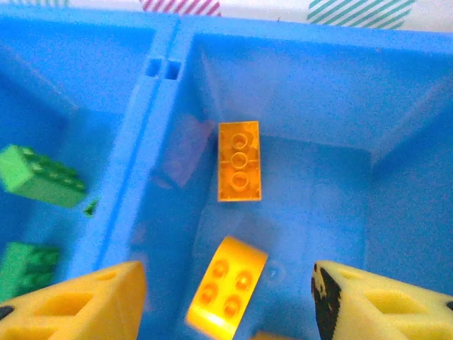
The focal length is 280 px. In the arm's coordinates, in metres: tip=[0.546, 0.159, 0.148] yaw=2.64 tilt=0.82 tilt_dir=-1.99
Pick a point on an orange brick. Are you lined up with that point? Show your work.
Orange brick: pixel (239, 161)
Going straight down, the gripper lands at: (240, 275)
Gap right in the picture: about 0.002 m
Gap up in the picture: about 0.082 m
Picture right, in the arm's axes = (cos(yaw), sin(yaw)) = (cos(2.64), sin(2.64)) = (-0.877, 0.481)
Picture up, in the arm's axes = (-sin(yaw), cos(yaw)) = (-0.481, -0.877)
Move = gap right * picture right + gap up * picture up = 0.002 * (-0.877, 0.481) + 0.082 * (-0.481, -0.877) = (-0.041, -0.071) m
New position = tip + move = (0.546, 0.159) + (-0.041, -0.071) = (0.505, 0.088) m
Distance to move = sqrt((-0.041)^2 + (-0.071)^2) = 0.082 m
Lined up (within 0.02 m)? 0.082 >= 0.02, so no
